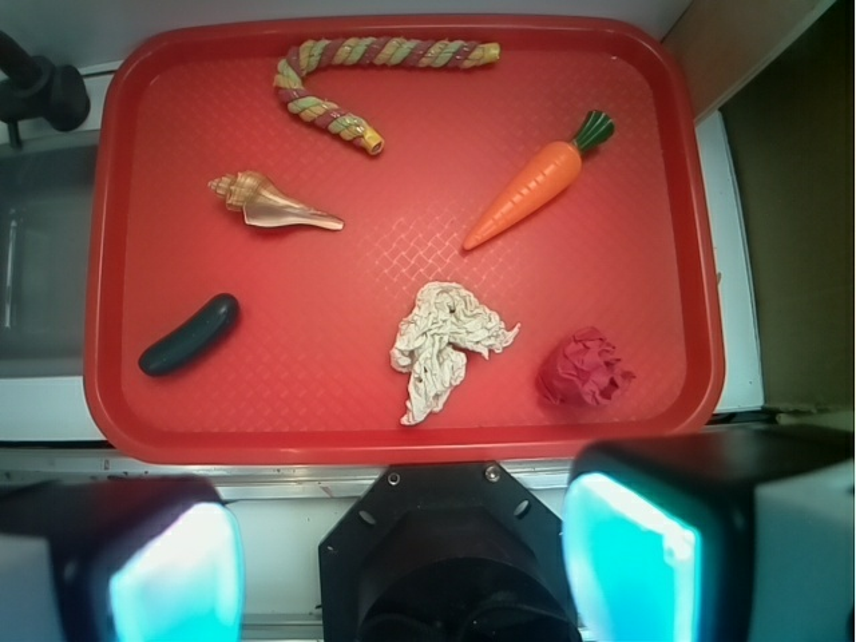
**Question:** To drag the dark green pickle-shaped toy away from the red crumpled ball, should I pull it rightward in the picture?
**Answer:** no

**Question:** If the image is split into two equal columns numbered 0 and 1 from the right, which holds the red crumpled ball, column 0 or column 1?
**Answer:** column 0

